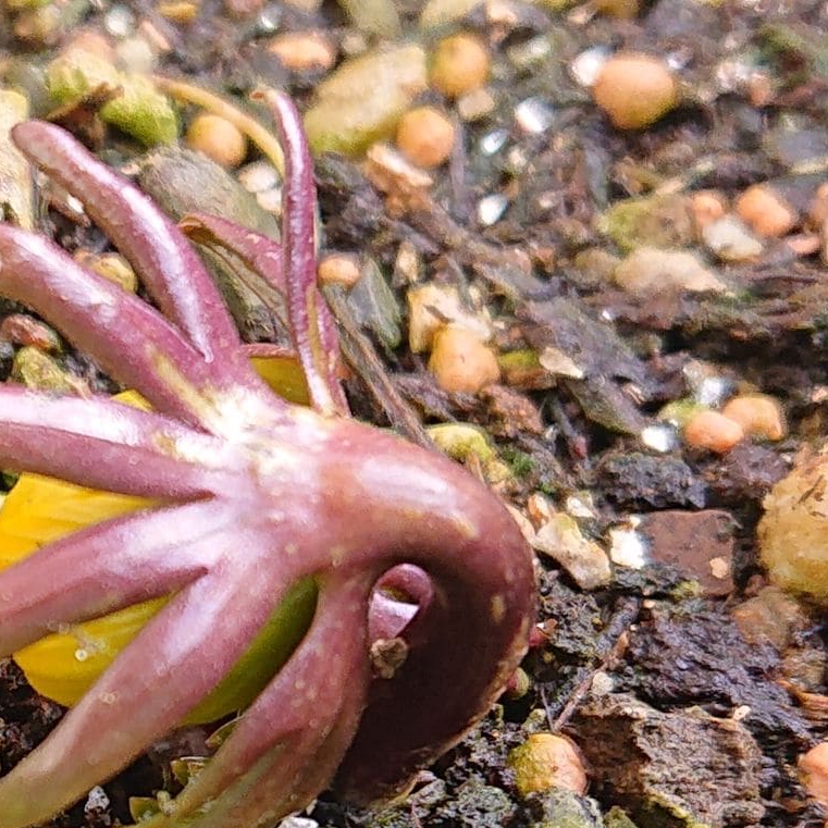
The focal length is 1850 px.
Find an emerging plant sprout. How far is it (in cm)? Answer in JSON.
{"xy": [209, 530], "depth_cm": 6.2}
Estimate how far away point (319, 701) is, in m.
0.063
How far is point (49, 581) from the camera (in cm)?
6.0
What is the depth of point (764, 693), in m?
0.079
